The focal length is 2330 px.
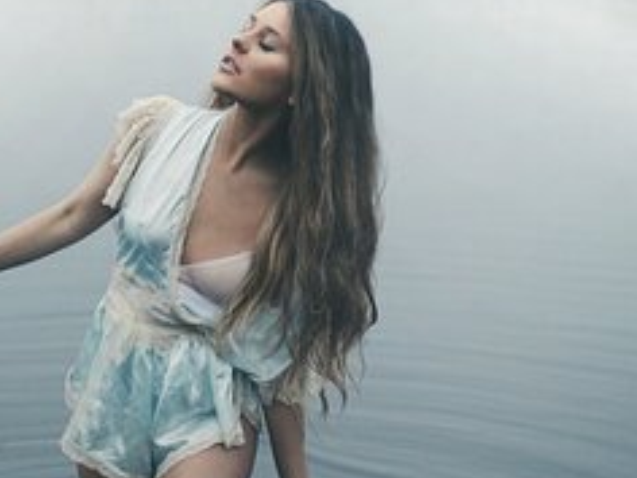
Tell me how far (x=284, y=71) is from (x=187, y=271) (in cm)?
41

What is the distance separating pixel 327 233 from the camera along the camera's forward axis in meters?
4.08

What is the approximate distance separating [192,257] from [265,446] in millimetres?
1768

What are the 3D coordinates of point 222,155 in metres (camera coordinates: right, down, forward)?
(-0.17, -0.15, 4.22)

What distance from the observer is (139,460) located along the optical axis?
4257 millimetres

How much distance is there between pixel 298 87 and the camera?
4006mm

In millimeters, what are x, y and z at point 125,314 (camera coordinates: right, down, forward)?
(-352, 138, 4248)

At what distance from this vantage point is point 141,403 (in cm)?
419

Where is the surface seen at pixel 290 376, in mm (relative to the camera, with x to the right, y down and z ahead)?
(-51, 247, 4198)

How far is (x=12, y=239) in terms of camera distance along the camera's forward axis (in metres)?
4.15

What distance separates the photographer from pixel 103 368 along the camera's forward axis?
167 inches

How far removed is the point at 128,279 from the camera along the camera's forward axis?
4.25 m

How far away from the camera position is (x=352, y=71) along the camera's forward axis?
4.03 meters

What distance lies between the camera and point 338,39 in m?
4.01
